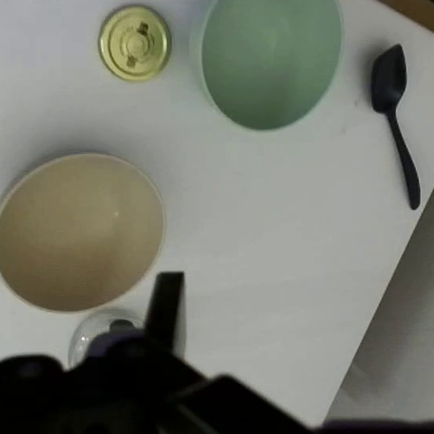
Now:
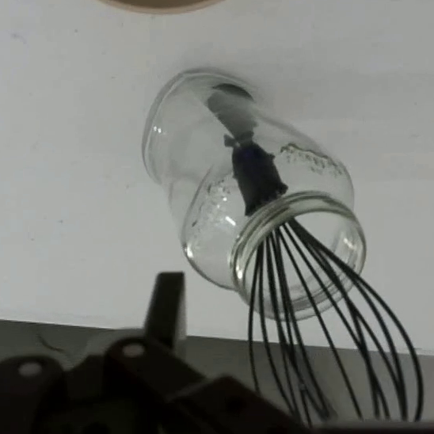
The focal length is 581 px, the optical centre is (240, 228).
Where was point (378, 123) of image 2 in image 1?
[215, 318]
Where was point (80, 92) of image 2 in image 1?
[29, 330]
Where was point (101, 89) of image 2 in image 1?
[42, 327]
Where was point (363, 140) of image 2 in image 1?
[207, 328]
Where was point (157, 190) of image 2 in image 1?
hidden
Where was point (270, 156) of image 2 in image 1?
hidden
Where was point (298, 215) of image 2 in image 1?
hidden
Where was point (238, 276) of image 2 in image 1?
out of view
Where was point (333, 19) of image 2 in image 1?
[182, 269]
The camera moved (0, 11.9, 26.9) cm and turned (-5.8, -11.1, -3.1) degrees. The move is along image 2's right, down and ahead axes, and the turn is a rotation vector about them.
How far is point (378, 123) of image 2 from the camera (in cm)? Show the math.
Match in image 1: (215, 318)
Lens distortion: small
Corrected for the turn = (215, 318) rotated by (5.8, 11.1, 3.1) degrees = (325, 261)
Parallax in y = 261 - 123 = 138 px
Pixels from centre = 261 - 228 = 33 px
Depth = (focal length · move down - pixels from centre · move ahead) / parallax = (581 · 11.9 - 33 · 26.9) / 138 = (6913.9 - 887.7) / 138 = 6026.2 / 138 = 43.7 cm
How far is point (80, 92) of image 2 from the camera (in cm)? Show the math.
Match in image 1: (29, 330)
Lens distortion: small
Corrected for the turn = (29, 330) rotated by (5.8, 11.1, 3.1) degrees = (148, 259)
Parallax in y = 259 - 92 = 167 px
Pixels from centre = 259 - 228 = 31 px
Depth = (focal length · move down - pixels from centre · move ahead) / parallax = (581 · 11.9 - 31 · 26.9) / 167 = (6913.9 - 833.9) / 167 = 6080 / 167 = 36.4 cm
